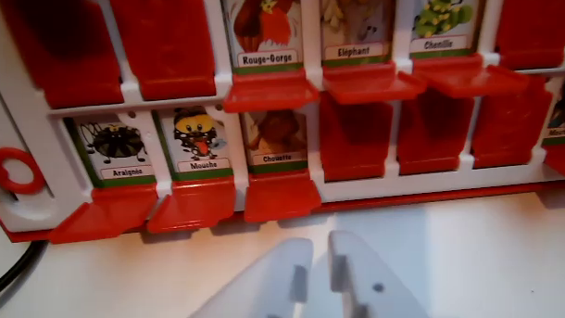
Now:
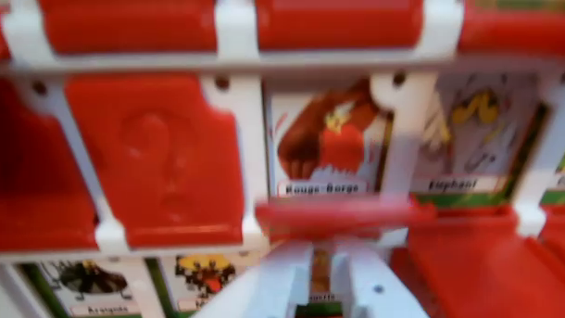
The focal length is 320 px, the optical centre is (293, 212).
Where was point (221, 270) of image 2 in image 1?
[206, 133]
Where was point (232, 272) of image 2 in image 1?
[214, 135]
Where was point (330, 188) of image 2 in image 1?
[272, 59]
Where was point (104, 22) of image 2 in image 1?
out of view
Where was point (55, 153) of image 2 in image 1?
[97, 25]
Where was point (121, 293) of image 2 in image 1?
[137, 156]
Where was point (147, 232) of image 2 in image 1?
[154, 82]
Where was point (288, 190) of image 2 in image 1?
[245, 61]
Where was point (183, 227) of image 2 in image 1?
[176, 80]
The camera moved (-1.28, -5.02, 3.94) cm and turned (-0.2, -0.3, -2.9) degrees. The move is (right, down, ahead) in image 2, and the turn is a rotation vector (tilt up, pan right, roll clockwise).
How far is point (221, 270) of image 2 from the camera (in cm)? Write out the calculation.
In image 1: (206, 133)
Lens distortion: small
Without the rotation = (206, 133) rotated by (0.2, 0.3, 2.9) degrees = (212, 128)
Shift in y = 128 - 270 = -142 px
Pixels from centre = 128 - 212 = -84 px
Depth = (focal length · move down - pixels from centre · move ahead) / shift = (320 · (-5.02) - (-84) · 3.94) / (-142) = (-1606.4 - (-330.96)) / (-142) = -1275.44 / (-142) = 9.0 cm
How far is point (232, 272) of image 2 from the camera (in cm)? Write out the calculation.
In image 1: (214, 135)
Lens distortion: small
Without the rotation = (214, 135) rotated by (0.2, 0.3, 2.9) degrees = (220, 130)
Shift in y = 130 - 272 = -142 px
Pixels from centre = 130 - 212 = -82 px
Depth = (focal length · move down - pixels from centre · move ahead) / shift = (320 · (-5.02) - (-82) · 3.94) / (-142) = (-1606.4 - (-323.08)) / (-142) = -1283.32 / (-142) = 9.0 cm
